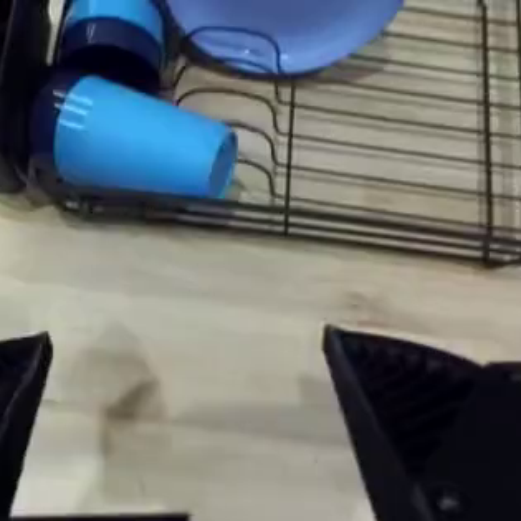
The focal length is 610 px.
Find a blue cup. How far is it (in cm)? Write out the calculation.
Position in the image: (118, 141)
Edges: (31, 121), (235, 155)
Apparent span = sqrt((235 - 31)^2 + (155 - 121)^2) = 207 px
True span: about 13.2 cm
Distance from the camera = focal length * true span / apparent span = 610 * 13.2 / 207 = 38.9 cm
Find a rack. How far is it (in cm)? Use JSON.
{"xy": [412, 156], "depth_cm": 49.6}
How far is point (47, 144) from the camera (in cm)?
38.7
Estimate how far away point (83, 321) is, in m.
0.45
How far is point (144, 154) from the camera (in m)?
0.37
